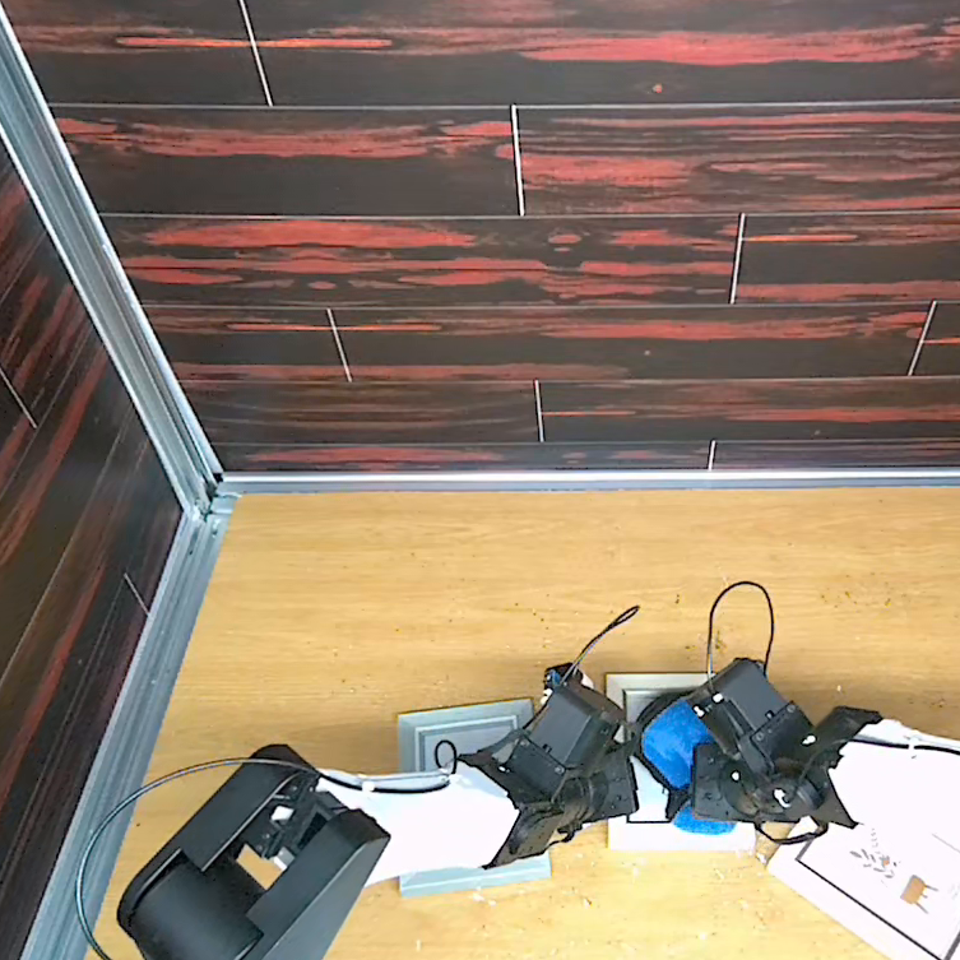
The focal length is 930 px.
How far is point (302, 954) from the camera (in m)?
0.48
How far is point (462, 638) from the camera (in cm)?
108.4
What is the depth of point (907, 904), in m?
0.87
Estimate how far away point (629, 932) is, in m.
0.87
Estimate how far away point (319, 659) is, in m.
1.07
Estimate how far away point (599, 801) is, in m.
0.84
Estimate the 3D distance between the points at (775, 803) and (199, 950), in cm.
38.8
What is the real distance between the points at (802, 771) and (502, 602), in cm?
53.1
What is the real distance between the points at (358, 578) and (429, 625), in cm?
11.8
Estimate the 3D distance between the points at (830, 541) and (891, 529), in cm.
8.3
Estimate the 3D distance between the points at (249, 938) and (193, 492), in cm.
90.3
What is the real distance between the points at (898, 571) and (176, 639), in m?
0.87
